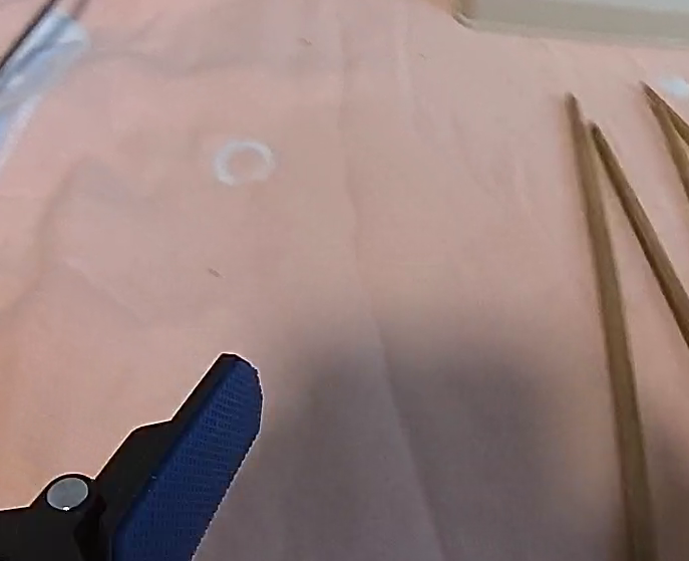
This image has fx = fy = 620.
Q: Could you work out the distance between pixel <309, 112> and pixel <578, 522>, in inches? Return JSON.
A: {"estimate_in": 7.9}
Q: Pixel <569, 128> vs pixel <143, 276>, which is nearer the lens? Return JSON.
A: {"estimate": "pixel <143, 276>"}
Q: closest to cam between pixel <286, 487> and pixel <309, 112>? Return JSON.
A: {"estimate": "pixel <286, 487>"}
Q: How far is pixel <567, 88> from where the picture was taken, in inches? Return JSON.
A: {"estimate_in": 11.3}
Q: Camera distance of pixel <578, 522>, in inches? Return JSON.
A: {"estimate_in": 6.2}
